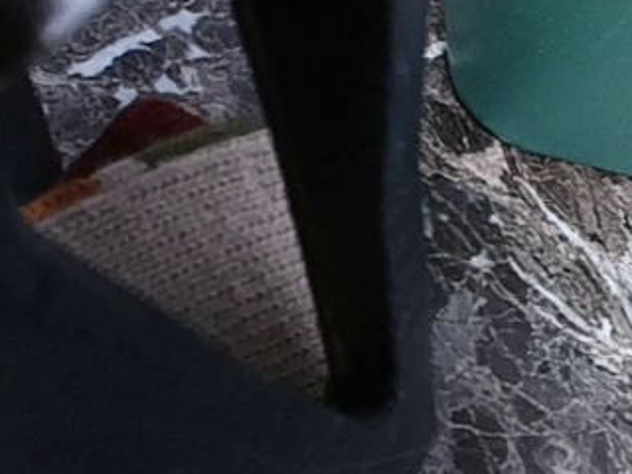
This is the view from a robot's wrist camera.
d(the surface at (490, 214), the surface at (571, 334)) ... 4 cm
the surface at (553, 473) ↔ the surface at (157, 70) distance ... 13 cm
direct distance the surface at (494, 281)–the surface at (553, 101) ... 4 cm
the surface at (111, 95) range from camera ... 15 cm
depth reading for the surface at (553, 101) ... 15 cm
